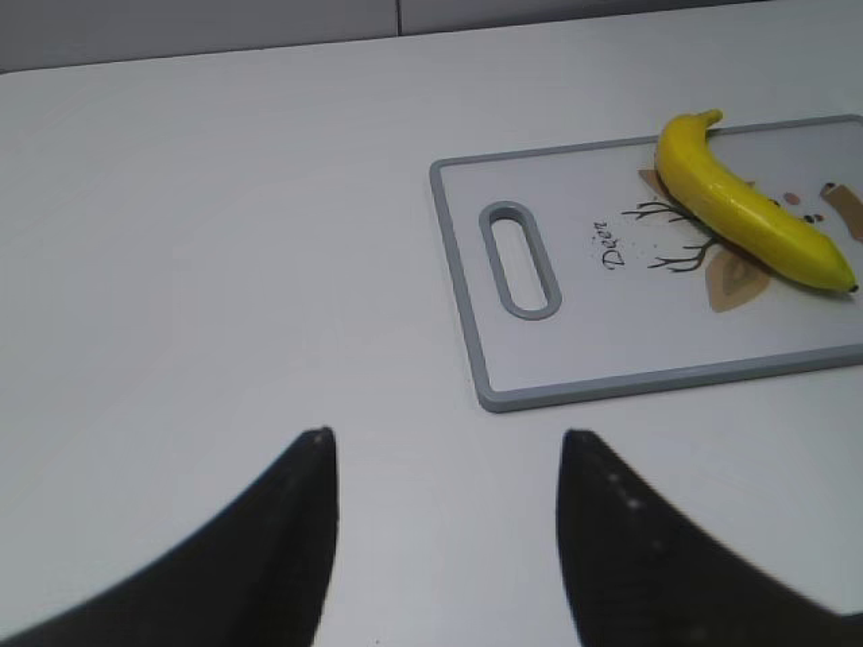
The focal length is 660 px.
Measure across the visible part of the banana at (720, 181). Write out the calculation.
Real span ≈ 15.8 cm
Edge pixels: (669, 121), (810, 286)
Span in the image = sqrt((810 - 669)^2 + (286 - 121)^2) = 217 px
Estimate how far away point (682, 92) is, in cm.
58.4
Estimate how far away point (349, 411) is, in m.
0.39
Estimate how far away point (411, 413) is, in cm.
38.6
